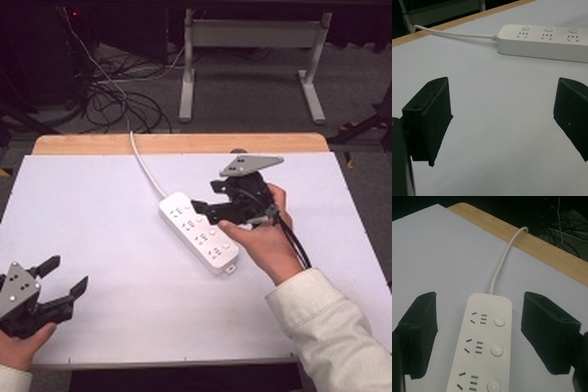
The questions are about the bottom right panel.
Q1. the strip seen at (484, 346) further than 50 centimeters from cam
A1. no

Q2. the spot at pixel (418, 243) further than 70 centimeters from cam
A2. no

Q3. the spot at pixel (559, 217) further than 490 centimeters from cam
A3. no

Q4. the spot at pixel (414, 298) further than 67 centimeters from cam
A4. no

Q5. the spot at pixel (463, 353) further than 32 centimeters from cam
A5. no

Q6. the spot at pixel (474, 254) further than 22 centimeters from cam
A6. yes

